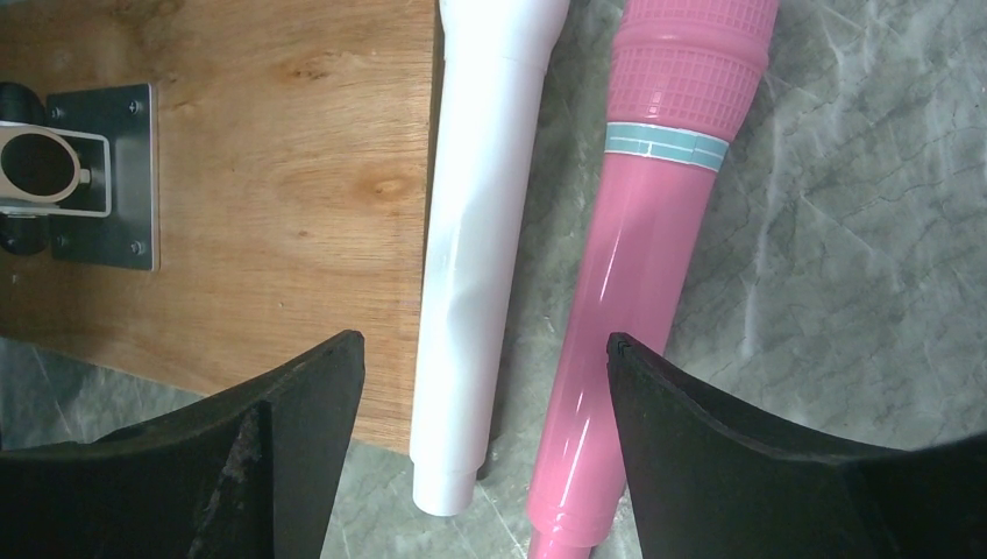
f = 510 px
1. Is the gripper located right or left of the pink microphone at pixel (690, 43) in the camera view?
left
2. If you use the pink microphone at pixel (690, 43) as a reference, is the white tube at pixel (502, 34) on the left or the right in the photo?
left
